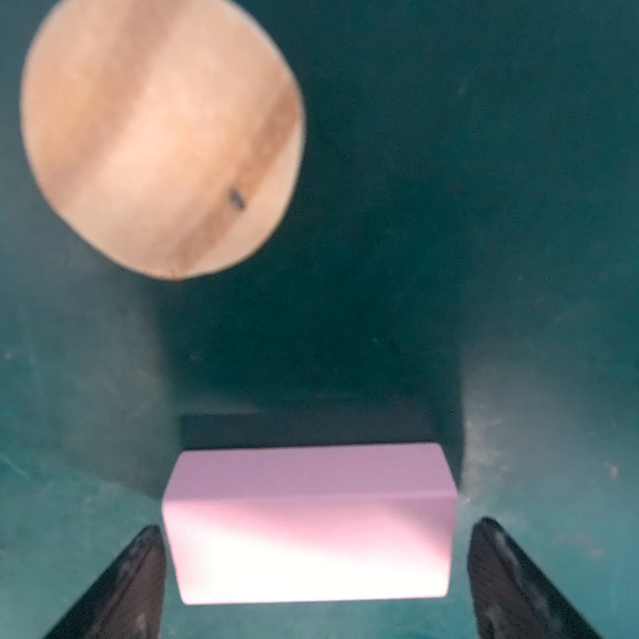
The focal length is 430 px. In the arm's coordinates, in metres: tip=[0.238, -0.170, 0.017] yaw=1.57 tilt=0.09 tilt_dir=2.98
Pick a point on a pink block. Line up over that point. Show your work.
Pink block: at (310, 491)
Going straight down, the gripper lands at: (312, 544)
Gap right in the image ~ 0.000 m
Gap up in the image ~ 0.017 m
Image right, in the arm's axes = (cos(yaw), sin(yaw)) = (cos(1.57), sin(1.57)) = (0.001, 1.000)
Image up, in the arm's axes = (-sin(yaw), cos(yaw)) = (-1.000, 0.001)
Move = gap right * image right + gap up * image up = 0.000 * (0.001, 1.000) + 0.017 * (-1.000, 0.001) = (-0.017, 0.000) m
Target = tip + move = (0.238, -0.170) + (-0.017, 0.000) = (0.221, -0.170) m
Length of the move = sqrt((-0.017)**2 + 0.000**2) = 0.017 m
Lined up before the move (within 0.02 m)? 0.017 < 0.02, so yes
